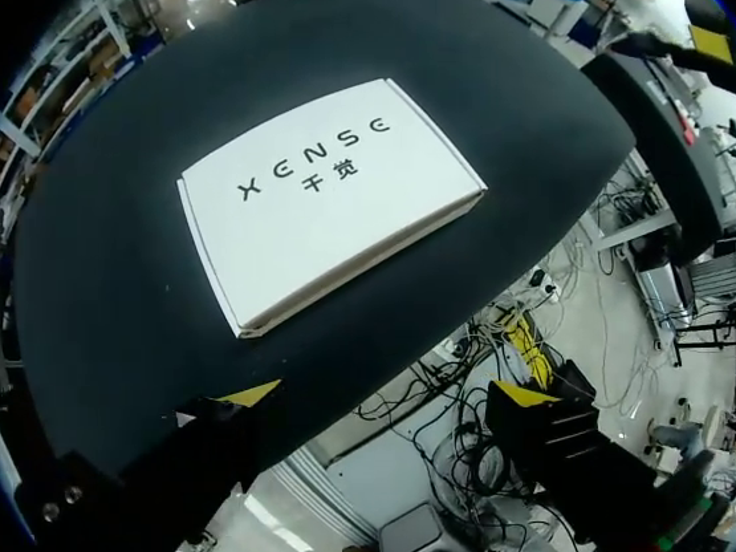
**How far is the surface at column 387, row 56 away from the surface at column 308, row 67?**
9.9 cm

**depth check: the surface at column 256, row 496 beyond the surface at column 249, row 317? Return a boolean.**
true

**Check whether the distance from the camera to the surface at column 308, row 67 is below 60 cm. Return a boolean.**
true

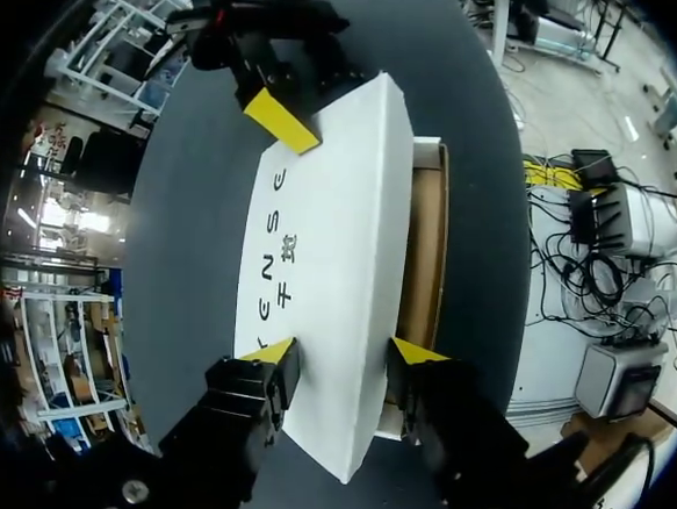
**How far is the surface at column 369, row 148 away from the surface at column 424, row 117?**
12.5 cm

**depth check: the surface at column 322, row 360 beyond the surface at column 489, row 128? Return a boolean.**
false

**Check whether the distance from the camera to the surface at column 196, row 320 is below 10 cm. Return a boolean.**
false

